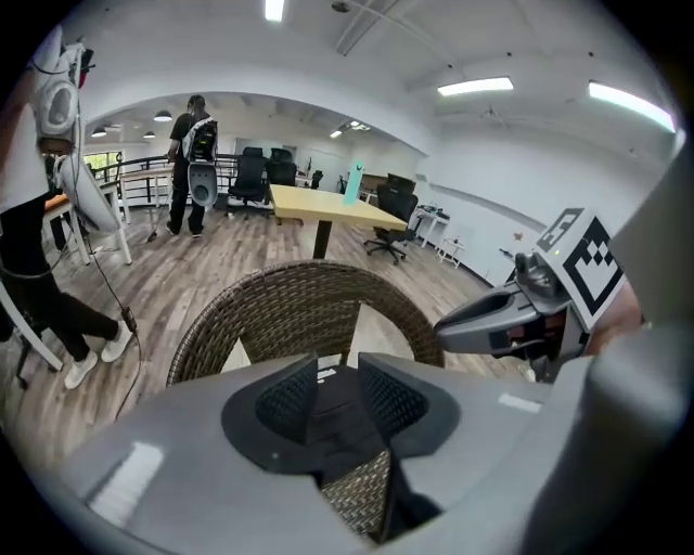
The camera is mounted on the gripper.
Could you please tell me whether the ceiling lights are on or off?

The ceiling lights are on.

For the surface at 446,150 and the surface at 420,288, how much farther from the camera is the first? Measure in metres. Roughly is fine.

1.2 m

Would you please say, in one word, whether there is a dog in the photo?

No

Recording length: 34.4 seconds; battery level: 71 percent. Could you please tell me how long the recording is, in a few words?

34.4 seconds

I'd like the distance from the camera to the point at 339,411. Measure in metres. Roughly is fine.

0.3 m

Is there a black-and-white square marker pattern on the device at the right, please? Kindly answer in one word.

Yes

